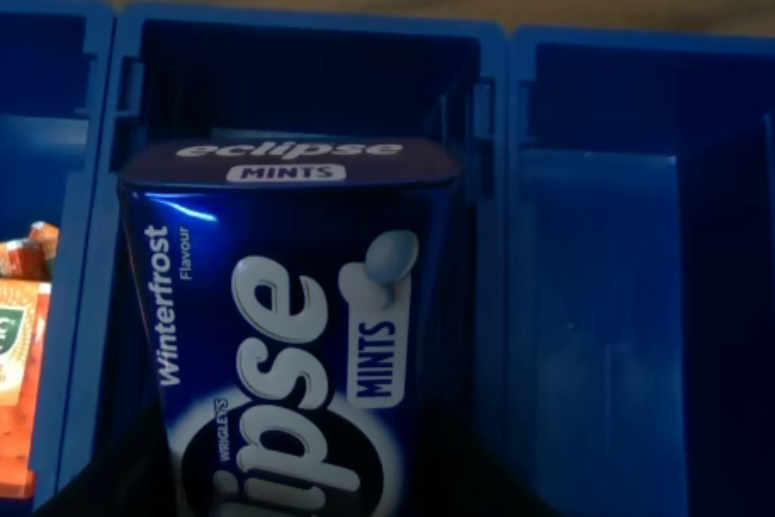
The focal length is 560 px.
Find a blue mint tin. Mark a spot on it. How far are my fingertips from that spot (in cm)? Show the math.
Where the fingertips would meet: pixel (311, 390), depth: about 9.9 cm
Blue mint tin: pixel (289, 334), depth: about 6.2 cm
Ahead = object depth - fingertip depth = 6.2 - 9.9 = -3.7 cm
Right of the fingertips: about -0.3 cm
Down from the fingertips: about -1.8 cm
Total distance = sqrt(ahead^2 + right^2 + down^2) = sqrt((-3.7)^2 + (-0.3)^2 + (-1.8)^2) = 4.1 cm
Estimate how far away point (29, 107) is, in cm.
20.3
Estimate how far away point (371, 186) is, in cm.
5.9
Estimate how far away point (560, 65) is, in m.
0.153
